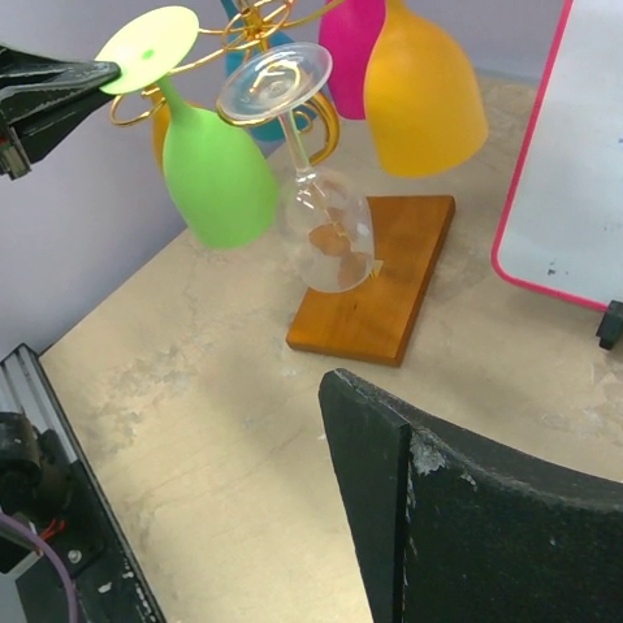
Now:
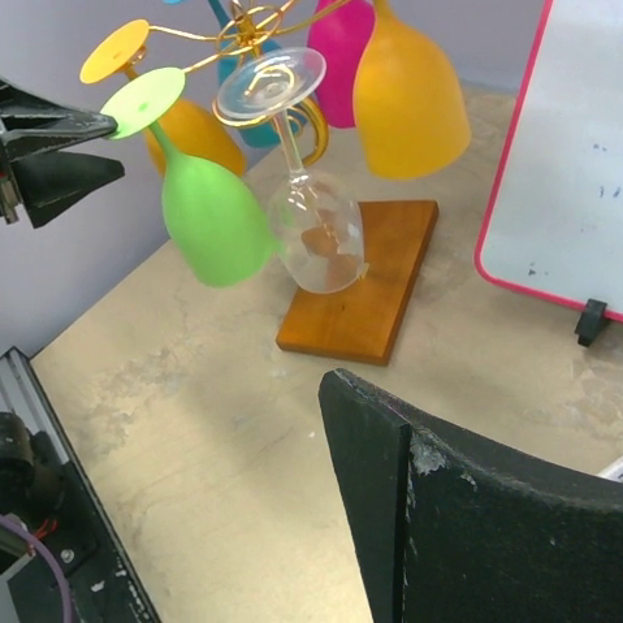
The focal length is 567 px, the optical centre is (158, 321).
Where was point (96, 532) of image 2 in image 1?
[104, 533]
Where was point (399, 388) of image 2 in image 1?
[412, 389]
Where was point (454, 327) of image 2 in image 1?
[470, 327]
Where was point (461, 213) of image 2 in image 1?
[478, 210]
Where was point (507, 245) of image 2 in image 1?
[526, 243]
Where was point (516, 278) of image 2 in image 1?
[535, 278]
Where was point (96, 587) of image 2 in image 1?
[103, 588]
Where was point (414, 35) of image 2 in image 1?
[428, 27]
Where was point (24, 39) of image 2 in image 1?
[30, 34]
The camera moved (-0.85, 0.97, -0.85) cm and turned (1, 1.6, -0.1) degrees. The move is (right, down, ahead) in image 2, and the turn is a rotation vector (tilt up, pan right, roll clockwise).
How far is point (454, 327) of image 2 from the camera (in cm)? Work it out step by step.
In image 1: (470, 327)
Lens distortion: small
Corrected for the turn = (470, 327) rotated by (-1, -1.6, 0.1) degrees = (450, 337)
Disparity in y = 337 - 327 = 10 px
Pixels from centre = 337 - 321 = 16 px
Depth = (focal length · move down - pixels from centre · move ahead) / disparity = (567 · 0.97 - 16 · (-0.85)) / 10 = (549.99 - (-13.6)) / 10 = 563.59 / 10 = 56.4 cm
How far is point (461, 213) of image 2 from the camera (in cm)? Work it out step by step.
In image 1: (478, 210)
Lens distortion: small
Corrected for the turn = (478, 210) rotated by (-1, -1.6, 0.1) degrees = (457, 222)
Disparity in y = 222 - 213 = 9 px, too small to triangulate
Depth ≈ 62.7 cm
